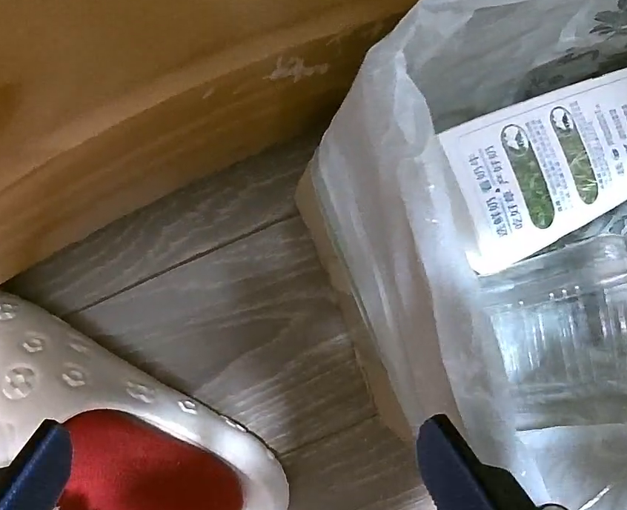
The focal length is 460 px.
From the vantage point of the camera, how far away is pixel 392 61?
0.098 meters

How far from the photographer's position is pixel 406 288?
12.1cm

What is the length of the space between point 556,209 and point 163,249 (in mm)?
220

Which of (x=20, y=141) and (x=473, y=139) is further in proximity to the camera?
(x=473, y=139)

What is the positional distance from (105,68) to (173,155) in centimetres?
8.2

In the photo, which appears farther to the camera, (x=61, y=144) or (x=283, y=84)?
(x=283, y=84)

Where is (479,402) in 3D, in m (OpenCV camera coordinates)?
(0.041, 0.034, 0.102)

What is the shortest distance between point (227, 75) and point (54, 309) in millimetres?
215

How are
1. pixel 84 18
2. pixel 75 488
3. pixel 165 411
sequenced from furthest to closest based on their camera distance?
pixel 165 411
pixel 75 488
pixel 84 18

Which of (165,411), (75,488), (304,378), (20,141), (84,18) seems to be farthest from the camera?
(304,378)

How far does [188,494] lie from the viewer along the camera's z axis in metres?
0.199

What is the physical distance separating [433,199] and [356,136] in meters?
0.031

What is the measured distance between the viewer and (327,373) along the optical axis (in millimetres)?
272

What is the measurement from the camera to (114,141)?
0.119 meters

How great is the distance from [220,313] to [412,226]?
184mm

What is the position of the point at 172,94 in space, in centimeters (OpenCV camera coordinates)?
(-3.5, -4.2, 10.9)

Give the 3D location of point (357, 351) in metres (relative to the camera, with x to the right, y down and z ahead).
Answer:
(0.027, 0.057, 0.269)

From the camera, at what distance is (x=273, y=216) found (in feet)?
0.893

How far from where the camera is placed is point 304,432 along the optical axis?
269 millimetres

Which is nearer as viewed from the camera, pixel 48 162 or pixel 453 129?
pixel 48 162

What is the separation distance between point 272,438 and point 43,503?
0.199m

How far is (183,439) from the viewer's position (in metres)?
0.225

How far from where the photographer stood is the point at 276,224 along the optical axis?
27.2cm
